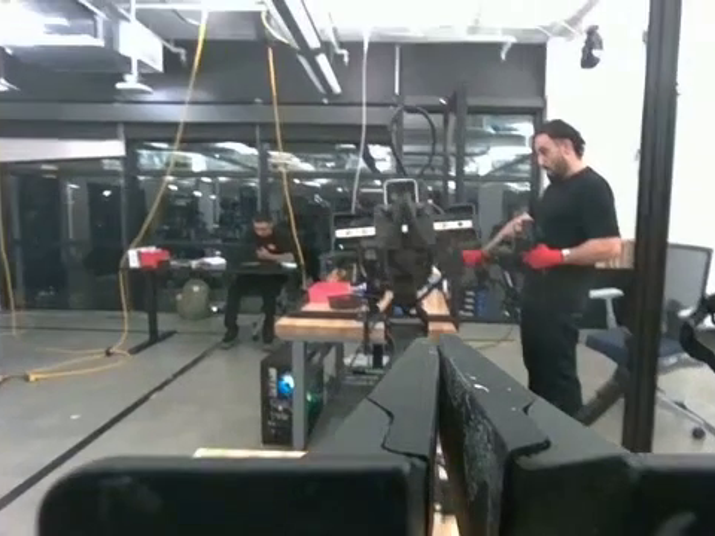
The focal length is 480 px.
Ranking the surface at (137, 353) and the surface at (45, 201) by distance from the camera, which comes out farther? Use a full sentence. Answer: Comparing how far the surface at (137, 353) and the surface at (45, 201) are from the camera, the farther is the surface at (45, 201).
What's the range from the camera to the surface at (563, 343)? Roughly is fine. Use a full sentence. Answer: The camera sees the surface at (563, 343) at a depth of 192 cm.
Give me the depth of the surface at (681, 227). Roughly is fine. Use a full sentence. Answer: The camera sees the surface at (681, 227) at a depth of 385 cm.
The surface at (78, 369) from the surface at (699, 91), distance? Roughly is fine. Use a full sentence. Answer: The Euclidean distance from the surface at (78, 369) to the surface at (699, 91) measures 545 cm.
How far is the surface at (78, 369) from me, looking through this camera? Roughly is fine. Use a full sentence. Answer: The camera depth at the surface at (78, 369) is 390 cm.
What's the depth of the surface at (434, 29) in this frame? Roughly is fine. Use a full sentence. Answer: The z-distance from the camera to the surface at (434, 29) is 456 cm.
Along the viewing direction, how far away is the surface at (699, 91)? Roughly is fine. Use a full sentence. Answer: From the viewpoint of this photo, the surface at (699, 91) is 372 cm away.
